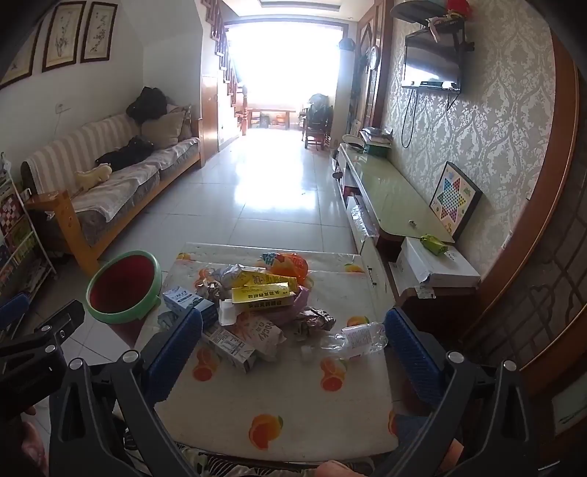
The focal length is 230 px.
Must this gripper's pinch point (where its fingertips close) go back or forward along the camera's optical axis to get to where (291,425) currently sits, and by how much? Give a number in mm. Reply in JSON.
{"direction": "forward", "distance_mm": 171}

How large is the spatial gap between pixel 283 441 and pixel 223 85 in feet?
11.767

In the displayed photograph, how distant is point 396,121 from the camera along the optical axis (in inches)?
61.83

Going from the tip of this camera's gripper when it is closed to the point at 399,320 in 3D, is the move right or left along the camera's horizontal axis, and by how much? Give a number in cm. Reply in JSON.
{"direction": "right", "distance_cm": 4.9}

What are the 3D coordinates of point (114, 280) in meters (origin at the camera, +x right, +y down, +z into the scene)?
(-0.556, 0.100, 0.532)

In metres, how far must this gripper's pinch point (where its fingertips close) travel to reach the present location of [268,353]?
0.282

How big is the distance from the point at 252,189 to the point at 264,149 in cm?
146.1

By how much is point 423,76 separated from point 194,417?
1876 mm

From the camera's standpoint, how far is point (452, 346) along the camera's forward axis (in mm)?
623

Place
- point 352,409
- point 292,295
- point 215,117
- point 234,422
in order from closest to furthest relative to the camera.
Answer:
point 234,422 < point 352,409 < point 292,295 < point 215,117

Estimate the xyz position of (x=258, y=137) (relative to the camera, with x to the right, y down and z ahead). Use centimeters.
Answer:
(-63.6, -198.5, 370.4)

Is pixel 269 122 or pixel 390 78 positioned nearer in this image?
pixel 390 78

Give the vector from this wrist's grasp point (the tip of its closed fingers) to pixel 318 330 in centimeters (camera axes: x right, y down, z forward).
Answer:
(5.2, 14.1, 33.3)

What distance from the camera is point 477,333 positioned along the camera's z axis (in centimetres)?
61.6

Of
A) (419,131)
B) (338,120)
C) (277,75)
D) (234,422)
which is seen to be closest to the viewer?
(234,422)

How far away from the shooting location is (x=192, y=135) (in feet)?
6.874

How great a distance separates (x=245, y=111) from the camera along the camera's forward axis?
360.5cm

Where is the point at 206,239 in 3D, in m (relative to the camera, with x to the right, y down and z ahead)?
(-0.559, -0.052, 1.373)

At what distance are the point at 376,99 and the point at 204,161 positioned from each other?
2.076 m

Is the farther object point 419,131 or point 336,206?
point 336,206

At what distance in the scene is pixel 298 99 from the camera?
4060 mm

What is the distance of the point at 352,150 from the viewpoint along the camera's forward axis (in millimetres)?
1851

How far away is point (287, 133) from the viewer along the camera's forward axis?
4.191 meters

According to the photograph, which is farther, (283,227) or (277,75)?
(277,75)

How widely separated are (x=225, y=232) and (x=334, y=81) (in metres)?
2.915

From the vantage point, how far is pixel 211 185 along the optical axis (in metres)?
2.006

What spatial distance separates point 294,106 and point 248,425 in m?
5.137
